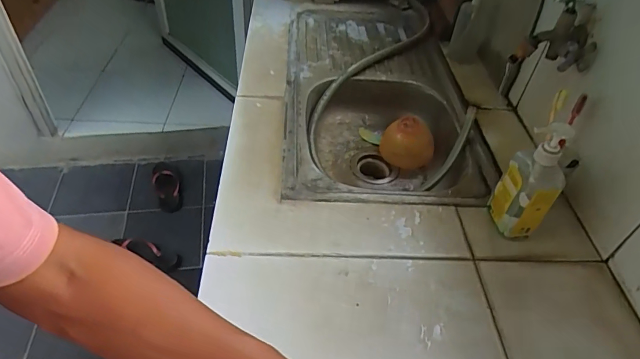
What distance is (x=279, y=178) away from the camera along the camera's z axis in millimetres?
723

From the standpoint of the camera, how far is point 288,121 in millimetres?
858

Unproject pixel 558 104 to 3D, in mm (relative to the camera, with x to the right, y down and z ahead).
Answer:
(387, -122, 694)

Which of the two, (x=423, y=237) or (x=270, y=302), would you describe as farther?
(x=423, y=237)

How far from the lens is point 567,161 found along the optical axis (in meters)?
0.670

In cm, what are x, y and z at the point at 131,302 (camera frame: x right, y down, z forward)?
(-14.8, 9.7, 33.6)

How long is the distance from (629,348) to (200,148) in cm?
165.0

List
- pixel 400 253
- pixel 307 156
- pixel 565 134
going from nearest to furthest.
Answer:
pixel 565 134 → pixel 400 253 → pixel 307 156

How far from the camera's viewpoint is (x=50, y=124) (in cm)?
176.2

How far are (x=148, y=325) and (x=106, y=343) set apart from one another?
3.4 cm

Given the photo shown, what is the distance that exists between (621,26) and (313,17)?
2.553 ft

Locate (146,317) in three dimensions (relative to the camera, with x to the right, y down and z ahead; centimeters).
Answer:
(-13.6, 10.8, 33.5)

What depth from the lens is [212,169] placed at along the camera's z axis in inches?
73.40

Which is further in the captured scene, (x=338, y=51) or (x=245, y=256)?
(x=338, y=51)

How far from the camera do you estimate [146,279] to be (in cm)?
35.1

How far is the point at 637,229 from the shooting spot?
0.607 meters

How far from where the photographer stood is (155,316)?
33.7 centimetres

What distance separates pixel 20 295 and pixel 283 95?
0.669 m

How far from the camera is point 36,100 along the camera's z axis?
66.29 inches

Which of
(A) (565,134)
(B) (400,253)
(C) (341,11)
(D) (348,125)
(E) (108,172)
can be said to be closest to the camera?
(A) (565,134)

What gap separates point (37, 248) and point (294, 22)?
0.919m

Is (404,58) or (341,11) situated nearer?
(404,58)

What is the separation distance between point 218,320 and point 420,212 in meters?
0.440
